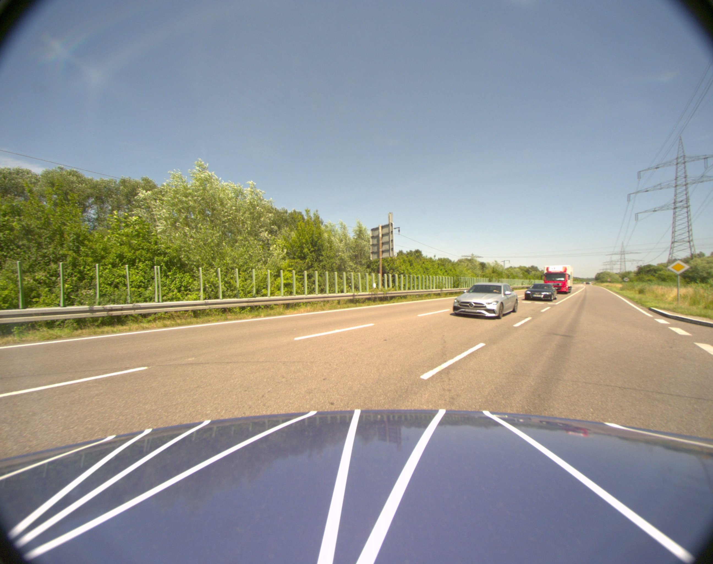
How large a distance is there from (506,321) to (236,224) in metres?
13.3

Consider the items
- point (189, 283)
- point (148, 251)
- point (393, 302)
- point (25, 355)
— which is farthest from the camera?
point (393, 302)

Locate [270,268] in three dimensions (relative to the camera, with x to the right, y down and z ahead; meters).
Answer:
(-4.95, -0.93, 14.24)

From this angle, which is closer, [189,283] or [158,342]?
[158,342]

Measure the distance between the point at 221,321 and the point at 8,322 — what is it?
4732mm

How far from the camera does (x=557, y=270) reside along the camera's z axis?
31.2 meters

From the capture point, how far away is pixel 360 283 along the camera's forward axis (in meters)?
19.3

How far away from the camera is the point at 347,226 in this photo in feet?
66.8

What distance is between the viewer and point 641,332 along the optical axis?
27.2 feet

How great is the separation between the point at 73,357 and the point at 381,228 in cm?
1698

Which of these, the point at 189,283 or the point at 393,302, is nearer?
the point at 189,283

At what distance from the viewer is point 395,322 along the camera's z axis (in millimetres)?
9578

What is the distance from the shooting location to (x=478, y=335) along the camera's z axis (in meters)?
7.69

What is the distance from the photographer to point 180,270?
1081 cm

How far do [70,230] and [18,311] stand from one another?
5.36 metres

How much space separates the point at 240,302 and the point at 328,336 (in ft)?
16.0

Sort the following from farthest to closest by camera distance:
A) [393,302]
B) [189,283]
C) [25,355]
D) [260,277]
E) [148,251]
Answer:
[393,302], [260,277], [189,283], [148,251], [25,355]

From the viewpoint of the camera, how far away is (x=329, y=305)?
14.0m

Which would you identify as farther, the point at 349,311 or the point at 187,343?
the point at 349,311

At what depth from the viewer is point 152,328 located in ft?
26.0

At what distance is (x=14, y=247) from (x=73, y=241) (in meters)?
1.32

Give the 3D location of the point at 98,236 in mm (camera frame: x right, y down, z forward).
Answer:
(-10100, -1856, 9737)

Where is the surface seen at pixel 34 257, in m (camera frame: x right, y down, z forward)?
(-10.17, -0.87, 7.87)
